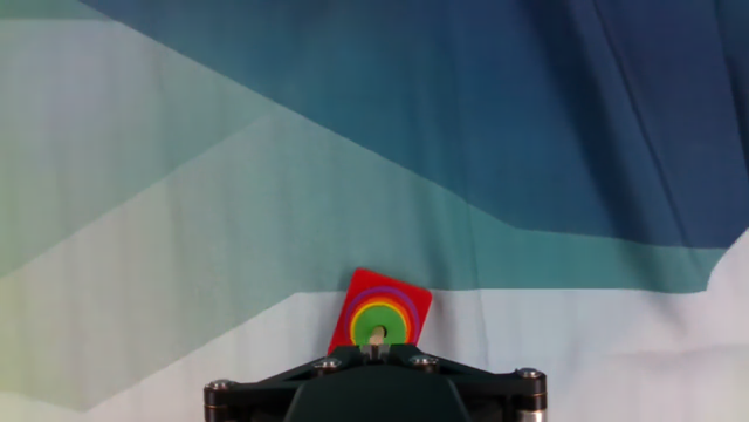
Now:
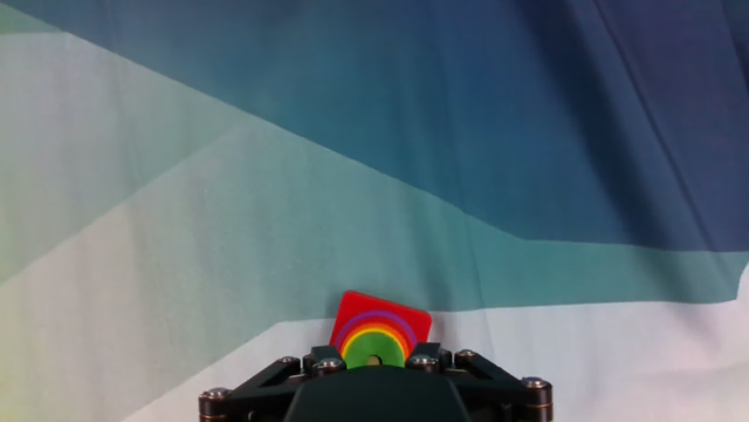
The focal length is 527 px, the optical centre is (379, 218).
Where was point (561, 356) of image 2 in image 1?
[545, 334]
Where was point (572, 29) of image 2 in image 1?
[574, 39]
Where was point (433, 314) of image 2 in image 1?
[433, 292]
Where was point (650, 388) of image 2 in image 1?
[623, 366]
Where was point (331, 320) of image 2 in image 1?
[343, 293]
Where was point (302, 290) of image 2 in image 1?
[317, 265]
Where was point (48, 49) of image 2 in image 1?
[94, 36]
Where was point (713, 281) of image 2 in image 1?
[686, 274]
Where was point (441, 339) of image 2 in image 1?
[440, 315]
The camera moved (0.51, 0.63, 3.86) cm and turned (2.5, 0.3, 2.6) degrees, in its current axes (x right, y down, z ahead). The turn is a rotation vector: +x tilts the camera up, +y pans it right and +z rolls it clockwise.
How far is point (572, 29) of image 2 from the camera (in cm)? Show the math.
Match in image 1: (574, 39)
Lens distortion: small
With the camera's turn undone = (574, 39) rotated by (-2.5, -0.3, -2.6) degrees = (560, 56)
Shift in y = 56 - 29 = 27 px
Pixels from centre = 56 - 218 = -162 px
Depth = (focal length · move down - pixels from centre · move ahead) / shift = (527 · 0.63 - (-162) · 3.86) / 27 = (332.01 - (-625.32)) / 27 = 957.33 / 27 = 35.5 cm
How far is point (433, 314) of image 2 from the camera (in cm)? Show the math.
Match in image 1: (433, 292)
Lens distortion: small
With the camera's turn undone = (433, 292) rotated by (-2.5, -0.3, -2.6) degrees = (434, 313)
Shift in x = 434 - 433 = 1 px, too small to triangulate
Estimated depth ≈ 34.3 cm
